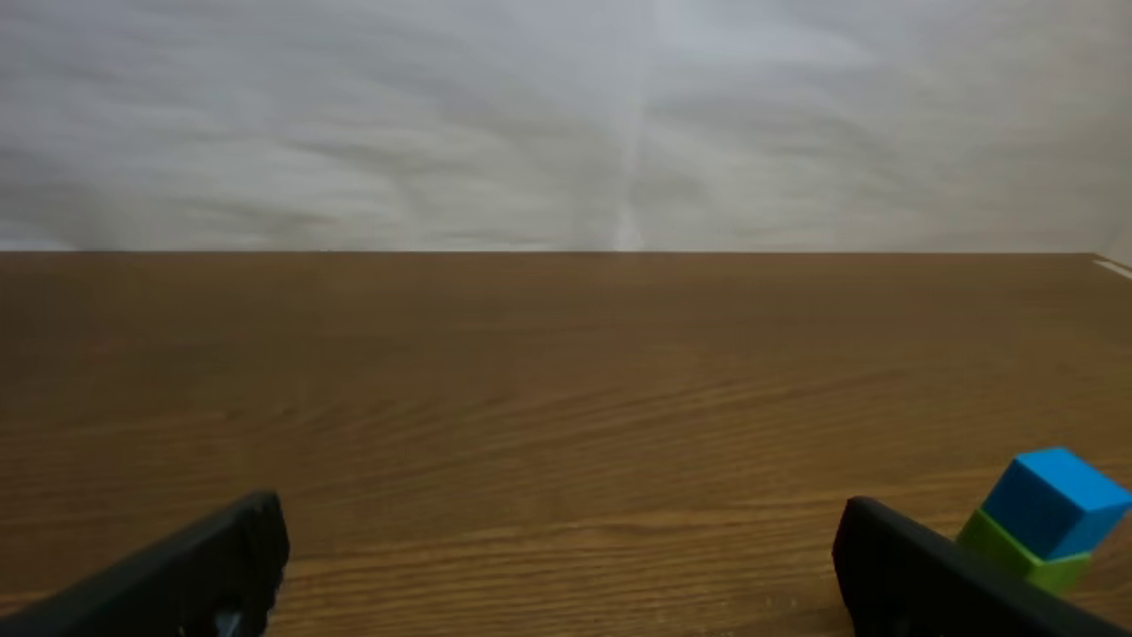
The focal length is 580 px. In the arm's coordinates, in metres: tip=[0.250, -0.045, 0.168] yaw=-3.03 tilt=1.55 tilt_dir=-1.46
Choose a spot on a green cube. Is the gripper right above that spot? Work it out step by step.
Green cube: at (984, 538)
Where the gripper would land: below the image
Gap right in the image ≈ 0.177 m
Gap up in the image ≈ 0.105 m
Image right, in the arm's axes = (cos(yaw), sin(yaw)) = (cos(-3.03), sin(-3.03)) = (-0.994, -0.111)
Image up, in the arm's axes = (-sin(yaw), cos(yaw)) = (0.111, -0.994)
Move = gap right * image right + gap up * image up = 0.177 * (-0.994, -0.111) + 0.105 * (0.111, -0.994) = (-0.164, -0.124) m
Target = tip + move = (0.250, -0.045) + (-0.164, -0.124) = (0.086, -0.169) m
Distance to move = sqrt((-0.164)^2 + (-0.124)^2) = 0.206 m
Lined up (within 0.02 m)? 0.206 >= 0.02, so no
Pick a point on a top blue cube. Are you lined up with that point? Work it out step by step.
Top blue cube: at (1055, 503)
Where the gripper would land: below the image
Gap right in the image ≈ 0.183 m
Gap up in the image ≈ 0.095 m
Image right, in the arm's axes = (cos(yaw), sin(yaw)) = (cos(-3.03), sin(-3.03)) = (-0.994, -0.111)
Image up, in the arm's axes = (-sin(yaw), cos(yaw)) = (0.111, -0.994)
Move = gap right * image right + gap up * image up = 0.183 * (-0.994, -0.111) + 0.095 * (0.111, -0.994) = (-0.171, -0.115) m
Target = tip + move = (0.250, -0.045) + (-0.171, -0.115) = (0.079, -0.160) m
Distance to move = sqrt((-0.171)^2 + (-0.115)^2) = 0.206 m
Lined up (within 0.02 m)? 0.206 >= 0.02, so no
